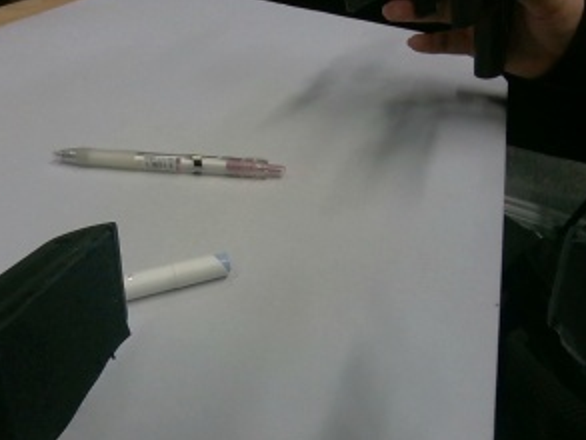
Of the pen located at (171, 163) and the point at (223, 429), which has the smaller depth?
point at (223, 429)

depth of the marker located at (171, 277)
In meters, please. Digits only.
0.214

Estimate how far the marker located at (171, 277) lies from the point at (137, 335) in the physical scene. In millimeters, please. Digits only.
32

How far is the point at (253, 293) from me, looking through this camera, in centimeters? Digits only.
22.0

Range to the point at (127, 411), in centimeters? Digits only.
17.0

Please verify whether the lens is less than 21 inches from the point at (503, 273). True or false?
True.

